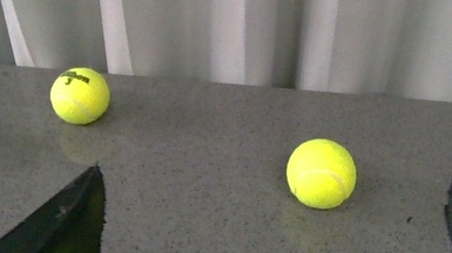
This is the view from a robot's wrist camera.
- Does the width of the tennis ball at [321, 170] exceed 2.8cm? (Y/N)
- Y
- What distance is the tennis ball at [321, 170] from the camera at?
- The tennis ball at [321, 170] sits about 443mm away.
